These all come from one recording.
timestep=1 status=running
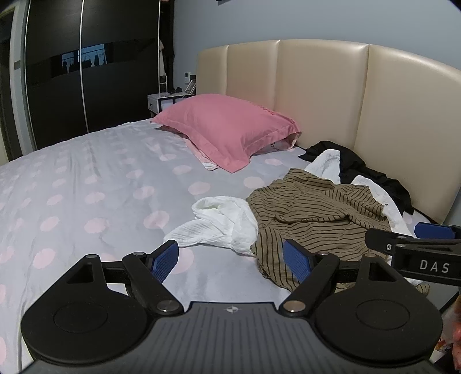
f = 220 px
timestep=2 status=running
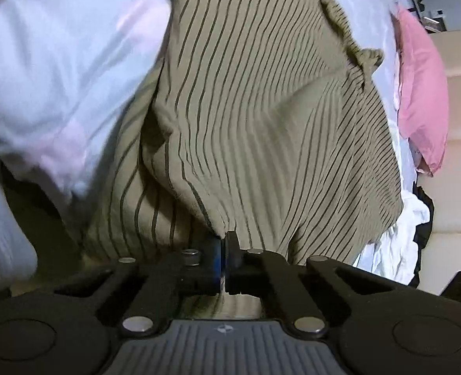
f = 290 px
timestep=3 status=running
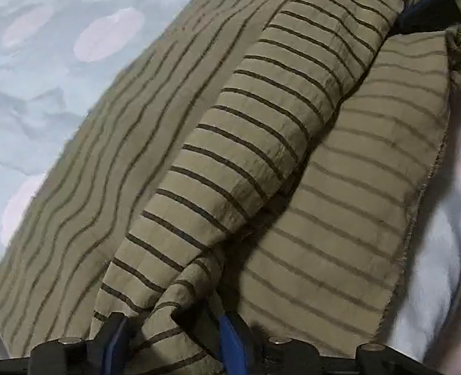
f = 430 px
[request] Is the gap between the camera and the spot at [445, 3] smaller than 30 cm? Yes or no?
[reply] yes
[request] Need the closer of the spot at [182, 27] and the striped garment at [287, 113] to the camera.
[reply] the striped garment at [287, 113]
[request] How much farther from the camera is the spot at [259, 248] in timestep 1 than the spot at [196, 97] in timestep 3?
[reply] 16.0 cm
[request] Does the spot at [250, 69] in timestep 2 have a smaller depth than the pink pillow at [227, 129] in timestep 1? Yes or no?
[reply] yes
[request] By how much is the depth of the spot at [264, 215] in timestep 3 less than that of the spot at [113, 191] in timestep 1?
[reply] 41.0 cm
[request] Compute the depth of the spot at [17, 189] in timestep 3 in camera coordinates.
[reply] 27.6 cm
